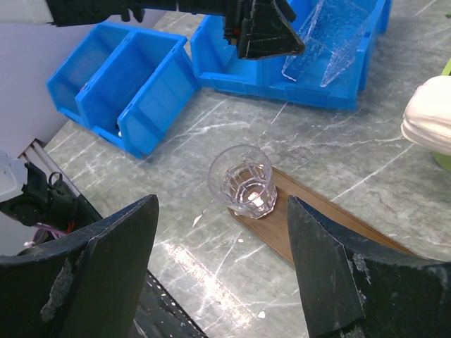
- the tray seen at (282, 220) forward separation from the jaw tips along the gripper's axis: 12cm.
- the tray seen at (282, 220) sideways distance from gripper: Right 8cm.
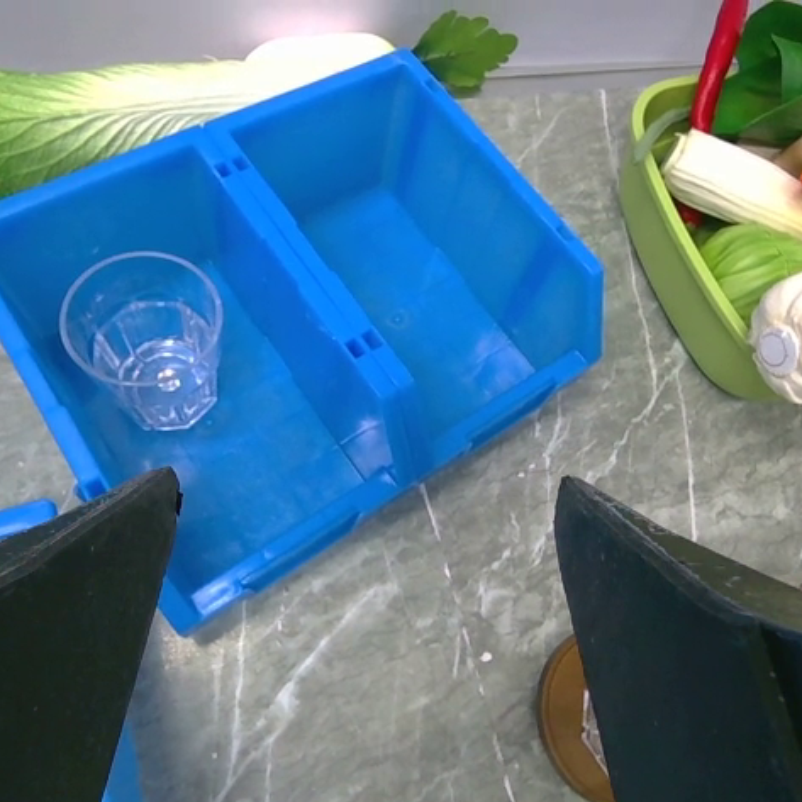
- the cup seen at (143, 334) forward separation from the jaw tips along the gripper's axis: 22cm.
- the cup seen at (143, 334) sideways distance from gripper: Left 15cm.
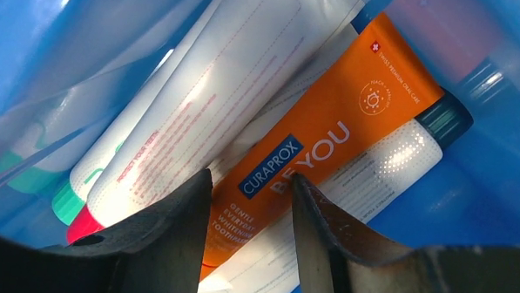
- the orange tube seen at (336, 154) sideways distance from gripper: Right 4cm.
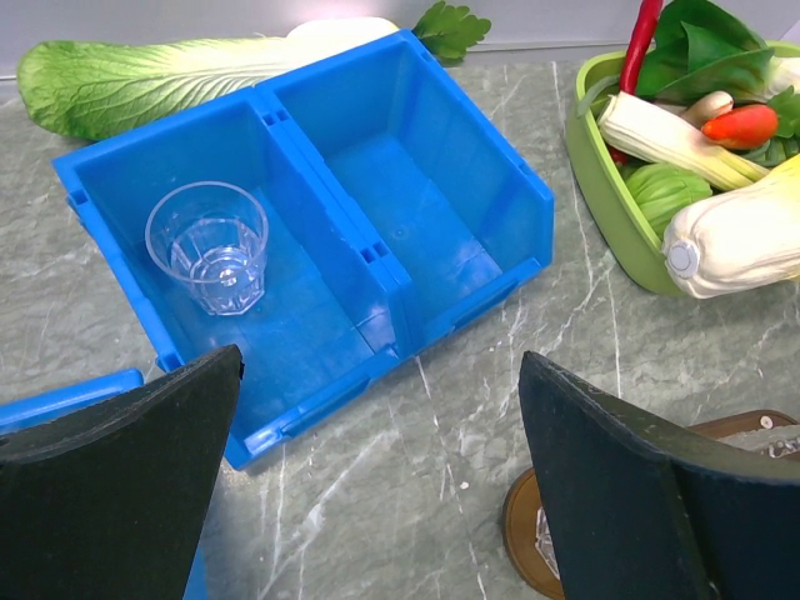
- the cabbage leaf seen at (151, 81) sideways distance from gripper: Left 21cm.
